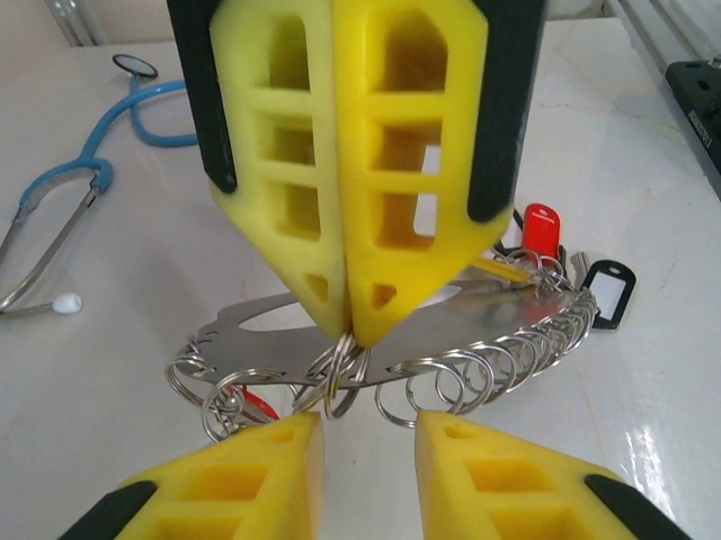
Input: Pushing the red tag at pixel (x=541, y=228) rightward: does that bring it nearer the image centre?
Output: no
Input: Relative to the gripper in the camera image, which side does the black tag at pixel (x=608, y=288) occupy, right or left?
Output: right
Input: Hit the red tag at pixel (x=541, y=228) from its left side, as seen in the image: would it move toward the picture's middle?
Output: no
